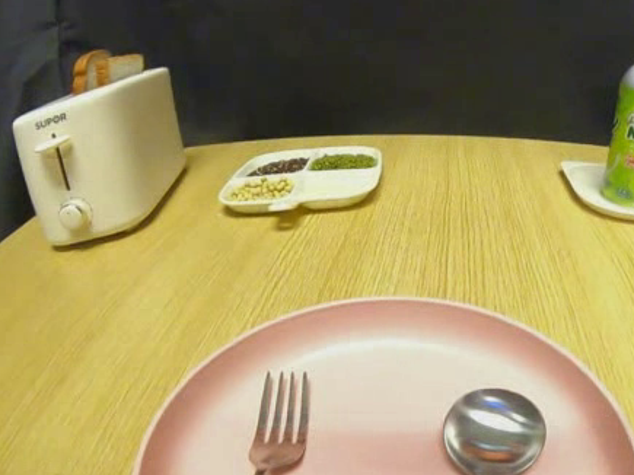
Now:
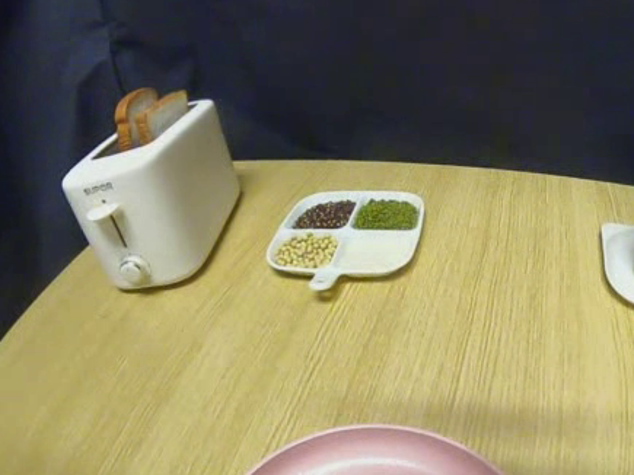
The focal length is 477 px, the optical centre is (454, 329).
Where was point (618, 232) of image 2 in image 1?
[578, 166]
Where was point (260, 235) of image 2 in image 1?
[209, 190]
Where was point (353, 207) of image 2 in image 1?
[307, 161]
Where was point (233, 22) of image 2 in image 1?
[181, 16]
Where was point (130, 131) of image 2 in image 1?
[87, 81]
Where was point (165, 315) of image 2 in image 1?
[103, 262]
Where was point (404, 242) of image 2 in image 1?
[365, 177]
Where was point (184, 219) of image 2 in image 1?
[133, 163]
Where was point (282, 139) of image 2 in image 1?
[229, 127]
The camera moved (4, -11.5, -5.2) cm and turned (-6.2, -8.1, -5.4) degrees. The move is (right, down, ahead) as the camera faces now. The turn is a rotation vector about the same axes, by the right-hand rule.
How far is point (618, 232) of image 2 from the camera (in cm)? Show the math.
In image 1: (578, 166)
Lens distortion: too large to triangulate
Estimated depth ≈ 48.9 cm
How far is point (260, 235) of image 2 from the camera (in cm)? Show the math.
In image 1: (209, 190)
Lens distortion: too large to triangulate
Estimated depth ≈ 50.8 cm
